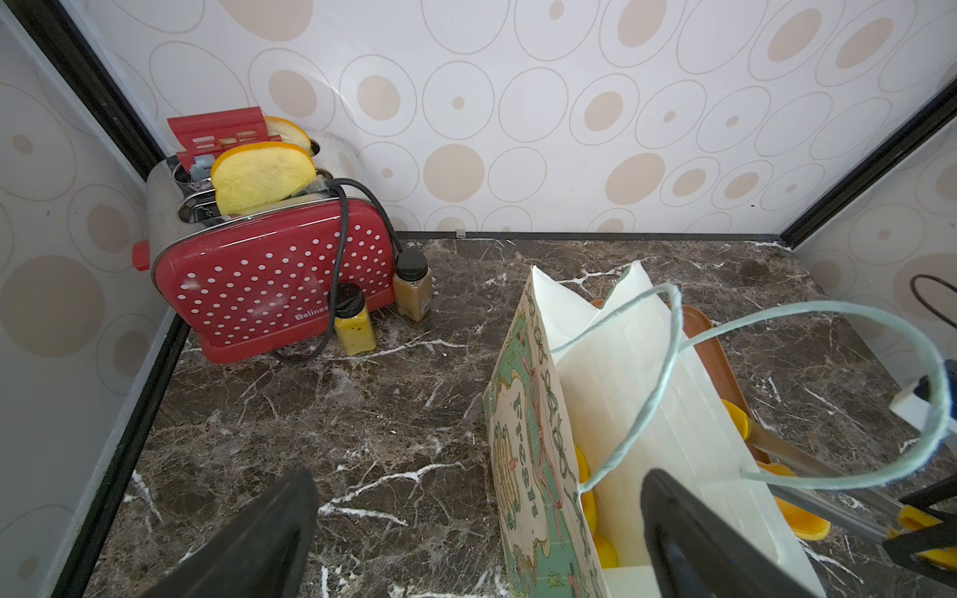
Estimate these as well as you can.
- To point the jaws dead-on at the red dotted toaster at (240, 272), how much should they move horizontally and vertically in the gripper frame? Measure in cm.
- 24.7 cm left and 4.9 cm down
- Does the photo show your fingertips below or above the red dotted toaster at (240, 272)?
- below
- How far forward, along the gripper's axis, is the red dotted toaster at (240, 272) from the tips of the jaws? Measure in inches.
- 10.5 in
